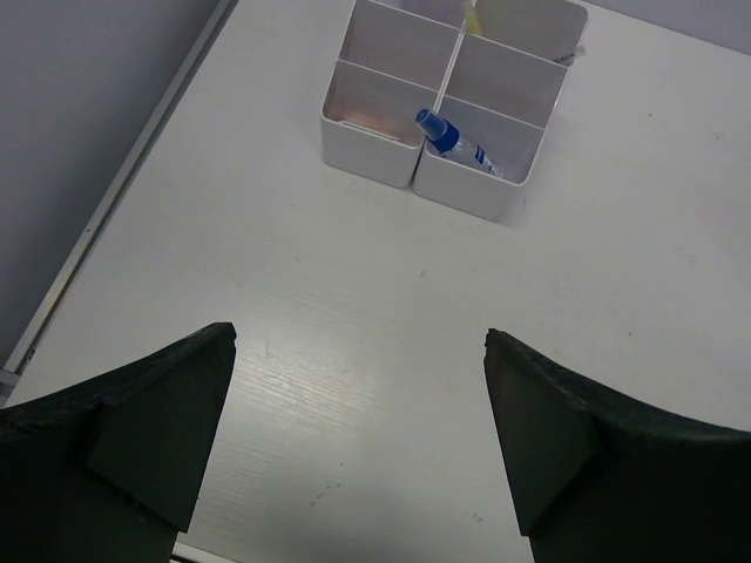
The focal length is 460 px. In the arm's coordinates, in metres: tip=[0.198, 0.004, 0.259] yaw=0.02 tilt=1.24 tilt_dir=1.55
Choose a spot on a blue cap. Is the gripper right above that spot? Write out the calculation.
Blue cap: pixel (441, 134)
Spot straight below the gripper: (332, 408)
Offset right in the picture ≈ 0.078 m
Offset up in the picture ≈ 0.211 m
Picture right, in the arm's axes = (cos(yaw), sin(yaw)) = (cos(0.02), sin(0.02)) = (1.000, 0.020)
Picture up, in the arm's axes = (-sin(yaw), cos(yaw)) = (-0.020, 1.000)
Move = offset right · picture right + offset up · picture up = 0.078 · (1.000, 0.020) + 0.211 · (-0.020, 1.000) = (0.074, 0.213) m
New position = tip + move = (0.198, 0.004) + (0.074, 0.213) = (0.272, 0.217) m
Distance to move = √(0.074² + 0.213²) = 0.225 m
Lined up (within 0.02 m)? 0.225 ≥ 0.02, so no
